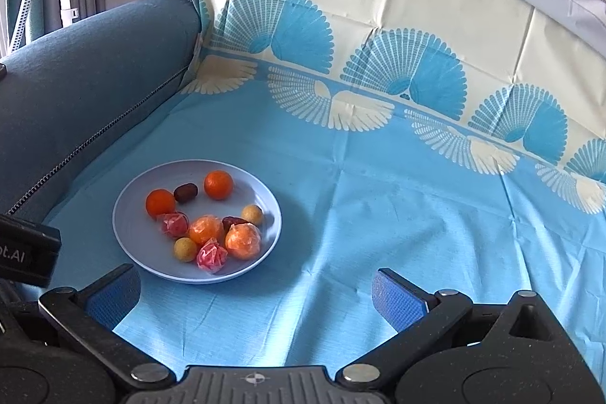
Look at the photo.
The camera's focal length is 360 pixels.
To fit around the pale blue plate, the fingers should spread 19.3 centimeters.
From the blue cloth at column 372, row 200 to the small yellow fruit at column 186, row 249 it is 27.1 centimeters.
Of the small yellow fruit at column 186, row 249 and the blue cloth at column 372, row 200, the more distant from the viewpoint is the blue cloth.
